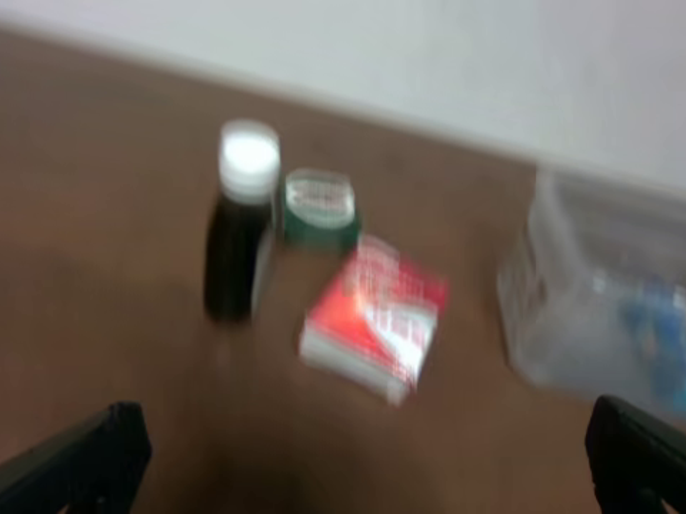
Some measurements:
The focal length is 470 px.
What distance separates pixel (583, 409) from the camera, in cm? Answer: Approximately 30.4 centimeters.
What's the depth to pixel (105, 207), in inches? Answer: Maybe 13.7 inches.
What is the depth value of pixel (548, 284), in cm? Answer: The depth is 27.7 centimeters.
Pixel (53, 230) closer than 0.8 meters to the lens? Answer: yes
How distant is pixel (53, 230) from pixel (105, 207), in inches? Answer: They're about 1.6 inches apart.
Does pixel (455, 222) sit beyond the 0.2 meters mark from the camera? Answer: yes
